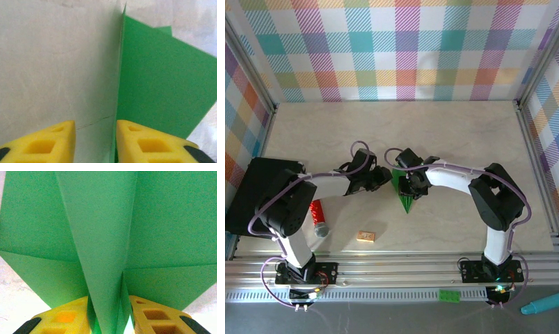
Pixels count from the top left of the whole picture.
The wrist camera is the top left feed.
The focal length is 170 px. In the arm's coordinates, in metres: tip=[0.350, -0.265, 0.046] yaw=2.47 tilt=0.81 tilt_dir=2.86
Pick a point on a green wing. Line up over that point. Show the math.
Green wing: at (162, 77)
Spot straight below the gripper: (68, 114)
Gap right in the image ≈ 0.047 m
Gap up in the image ≈ 0.023 m
Image right, in the arm's axes = (cos(yaw), sin(yaw)) = (cos(2.47), sin(2.47)) = (-0.783, 0.622)
Image up, in the arm's axes = (-sin(yaw), cos(yaw)) = (-0.622, -0.783)
Move = gap right * image right + gap up * image up = 0.047 * (-0.783, 0.622) + 0.023 * (-0.622, -0.783) = (-0.051, 0.011) m
Target = tip + move = (0.350, -0.265) + (-0.051, 0.011) = (0.299, -0.254) m
Length of the move = sqrt((-0.051)^2 + 0.011^2) = 0.052 m
Lined up already (within 0.02 m)? 0.052 >= 0.02, so no
